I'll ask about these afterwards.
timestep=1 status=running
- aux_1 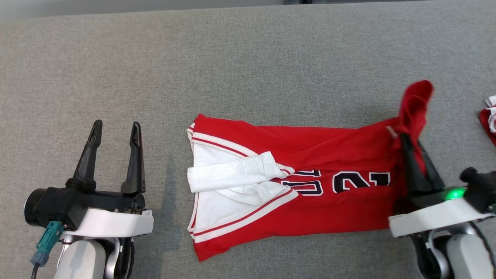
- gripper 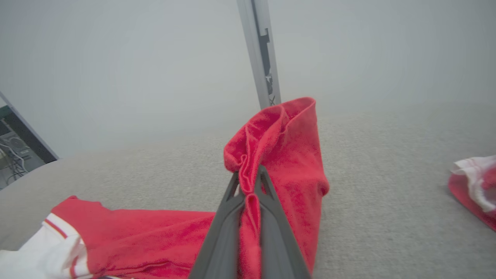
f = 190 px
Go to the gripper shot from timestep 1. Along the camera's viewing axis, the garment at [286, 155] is 5.3 inches out.
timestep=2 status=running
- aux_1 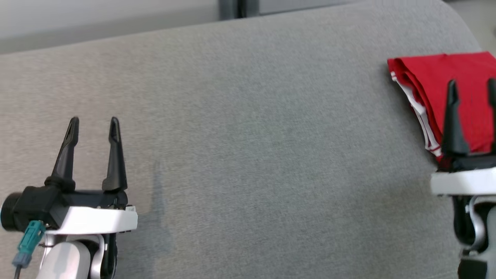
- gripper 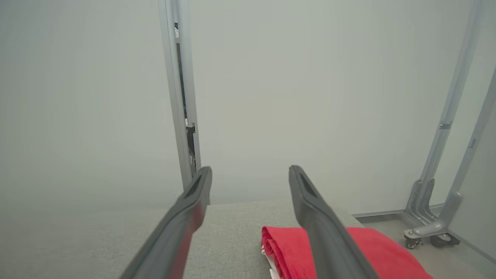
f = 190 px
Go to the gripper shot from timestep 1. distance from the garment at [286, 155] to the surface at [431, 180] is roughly 6.2 inches
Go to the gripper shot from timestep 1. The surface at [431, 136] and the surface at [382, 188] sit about 4.8 inches from each other.
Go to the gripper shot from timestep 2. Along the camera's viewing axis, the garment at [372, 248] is 9.8 inches out.
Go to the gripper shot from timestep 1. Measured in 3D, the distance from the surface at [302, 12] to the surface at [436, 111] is 15.6 inches.
